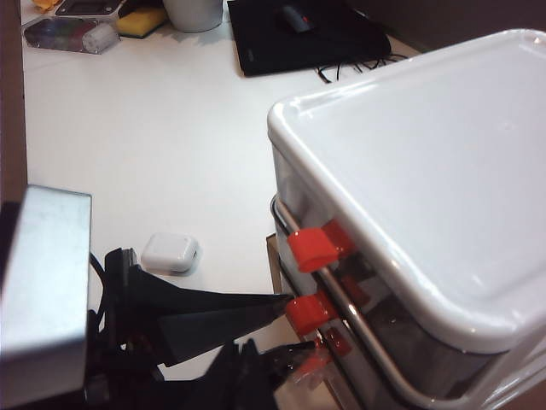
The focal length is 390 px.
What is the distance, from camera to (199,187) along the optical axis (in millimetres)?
516

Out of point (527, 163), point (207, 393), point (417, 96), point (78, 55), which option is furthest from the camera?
point (78, 55)

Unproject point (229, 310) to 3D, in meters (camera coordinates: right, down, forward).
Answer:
(-0.025, 0.054, 0.197)

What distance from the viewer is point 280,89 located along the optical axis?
0.679m

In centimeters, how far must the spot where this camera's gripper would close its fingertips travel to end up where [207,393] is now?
1.8

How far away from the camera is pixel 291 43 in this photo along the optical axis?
0.754 metres

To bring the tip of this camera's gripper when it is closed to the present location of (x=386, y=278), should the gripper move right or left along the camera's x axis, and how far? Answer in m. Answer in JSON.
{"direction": "right", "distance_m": 0.044}

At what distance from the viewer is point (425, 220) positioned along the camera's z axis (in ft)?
0.433

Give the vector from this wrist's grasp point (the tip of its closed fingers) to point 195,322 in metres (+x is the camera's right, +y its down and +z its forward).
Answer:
(-0.032, 0.022, 0.099)

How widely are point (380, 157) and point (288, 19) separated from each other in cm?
72.8

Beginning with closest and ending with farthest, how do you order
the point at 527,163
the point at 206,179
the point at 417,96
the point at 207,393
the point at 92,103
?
the point at 207,393, the point at 527,163, the point at 417,96, the point at 206,179, the point at 92,103

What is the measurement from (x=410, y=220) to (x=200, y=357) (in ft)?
0.926

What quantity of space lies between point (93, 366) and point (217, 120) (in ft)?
1.631

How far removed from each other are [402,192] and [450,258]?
0.101 ft

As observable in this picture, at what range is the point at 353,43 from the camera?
743 mm

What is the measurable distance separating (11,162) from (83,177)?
0.132 meters

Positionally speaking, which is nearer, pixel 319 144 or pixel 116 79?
pixel 319 144

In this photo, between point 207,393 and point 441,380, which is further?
point 441,380

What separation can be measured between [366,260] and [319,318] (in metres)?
0.061

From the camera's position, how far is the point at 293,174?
0.602 feet

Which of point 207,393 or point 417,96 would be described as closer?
point 207,393

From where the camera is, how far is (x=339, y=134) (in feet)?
0.554

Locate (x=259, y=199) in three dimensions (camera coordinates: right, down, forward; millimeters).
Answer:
(-23, -6, 491)

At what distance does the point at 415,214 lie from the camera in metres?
0.134

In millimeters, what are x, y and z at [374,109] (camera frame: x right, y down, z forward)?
(45, -43, 179)

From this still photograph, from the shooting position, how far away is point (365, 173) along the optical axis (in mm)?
151

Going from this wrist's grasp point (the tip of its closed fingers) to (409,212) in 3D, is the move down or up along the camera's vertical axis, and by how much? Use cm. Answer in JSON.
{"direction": "up", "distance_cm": 3.4}
